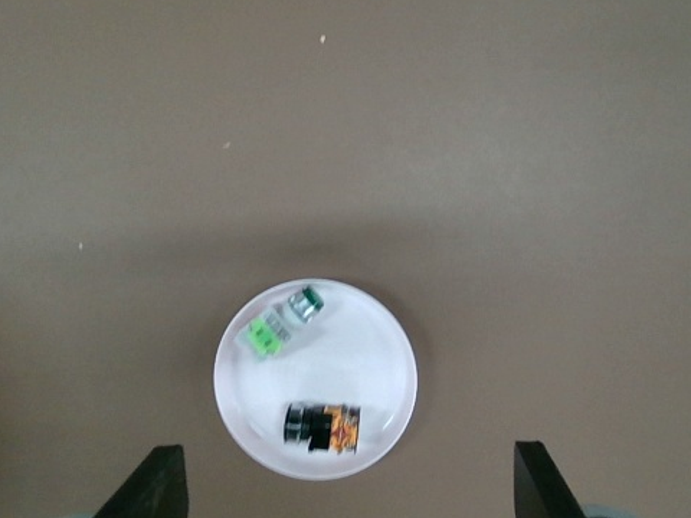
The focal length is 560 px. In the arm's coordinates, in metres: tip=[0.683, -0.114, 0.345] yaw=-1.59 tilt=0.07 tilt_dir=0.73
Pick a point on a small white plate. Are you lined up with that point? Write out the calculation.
Small white plate: pixel (349, 357)
Going straight down, the gripper lands at: (390, 292)
Gap right in the image ≈ -0.039 m
Gap up in the image ≈ -0.061 m
Image right, in the arm's axes = (cos(yaw), sin(yaw)) = (cos(-1.59), sin(-1.59)) = (-0.019, -1.000)
Image up, in the arm's axes = (-sin(yaw), cos(yaw)) = (1.000, -0.019)
Move = gap right × image right + gap up × image up = -0.039 × (-0.019, -1.000) + (-0.061) × (1.000, -0.019) = (-0.060, 0.040) m
Target = tip + move = (0.683, -0.114) + (-0.060, 0.040) = (0.623, -0.074) m
Length of the move = √((-0.060)² + 0.040²) = 0.072 m
Lined up (within 0.02 m)? 0.072 ≥ 0.02, so no
